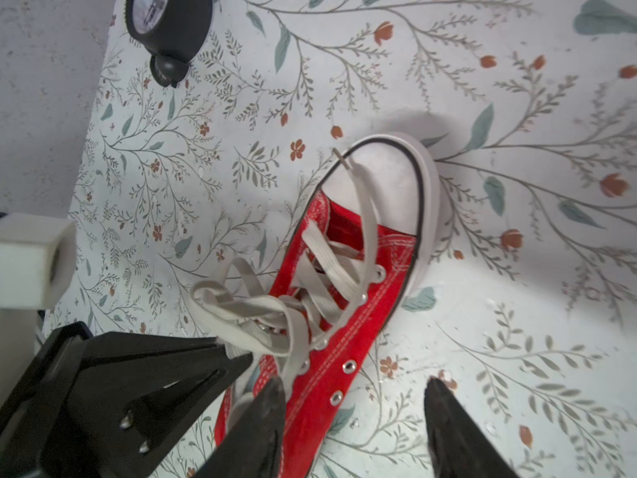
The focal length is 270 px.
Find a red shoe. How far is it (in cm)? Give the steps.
Location: (372, 260)
Edge pixels: (216, 440), (391, 133)
Apparent size = √((391 − 216)² + (440 − 133)²) = 353 px
Physical size ≈ 20.9 cm
Distance from the camera = focal length × physical size / apparent size = 270 × 20.9 / 353 = 16.0 cm
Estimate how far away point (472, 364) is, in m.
0.166
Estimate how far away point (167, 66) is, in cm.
29.6
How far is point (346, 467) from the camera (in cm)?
19.8
